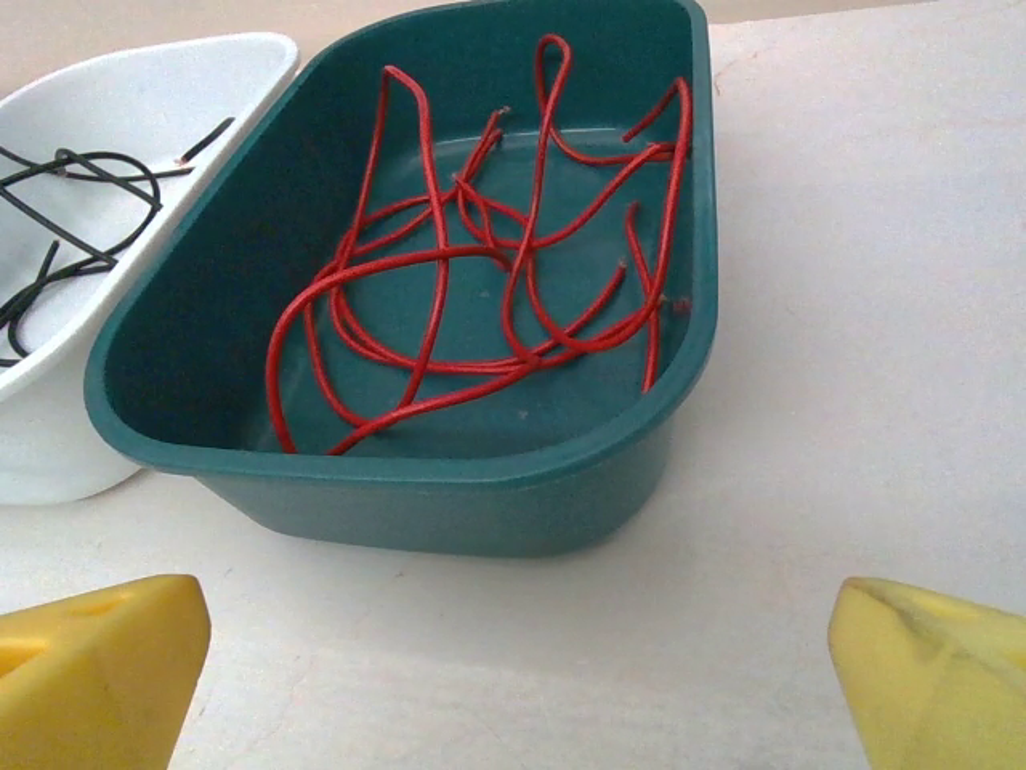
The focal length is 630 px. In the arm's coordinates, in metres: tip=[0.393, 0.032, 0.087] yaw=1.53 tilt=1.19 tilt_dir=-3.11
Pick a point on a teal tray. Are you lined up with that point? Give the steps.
Teal tray: at (536, 469)
Where the gripper would land if lowered vertically: (569, 727)
Gap right in the picture ≈ 0.002 m
Gap up in the picture ≈ 0.030 m
Picture right, in the arm's axes = (cos(yaw), sin(yaw)) = (cos(1.53), sin(1.53)) = (0.041, 0.999)
Picture up, in the arm's axes = (-sin(yaw), cos(yaw)) = (-0.999, 0.041)
Move = gap right × picture right + gap up × picture up = 0.002 × (0.041, 0.999) + 0.030 × (-0.999, 0.041) = (-0.030, 0.003) m
New position = tip + move = (0.393, 0.032) + (-0.030, 0.003) = (0.363, 0.035) m
Length of the move = √((-0.030)² + 0.003²) = 0.030 m
Lined up (within 0.02 m)? 0.030 ≥ 0.02, so no
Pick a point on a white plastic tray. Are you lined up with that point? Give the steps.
White plastic tray: at (140, 103)
Where the gripper would land if lowered vertically: (569, 727)
Gap right in the picture ≈ -0.215 m
Gap up in the picture ≈ 0.300 m
Picture right, in the arm's axes = (cos(yaw), sin(yaw)) = (cos(1.53), sin(1.53)) = (0.041, 0.999)
Picture up, in the arm's axes = (-sin(yaw), cos(yaw)) = (-0.999, 0.041)
Move = gap right × picture right + gap up × picture up = -0.215 × (0.041, 0.999) + 0.300 × (-0.999, 0.041) = (-0.309, -0.202) m
New position = tip + move = (0.393, 0.032) + (-0.309, -0.202) = (0.084, -0.170) m
Length of the move = √((-0.309)² + (-0.202)²) = 0.369 m
Lined up (within 0.02 m)? 0.369 ≥ 0.02, so no
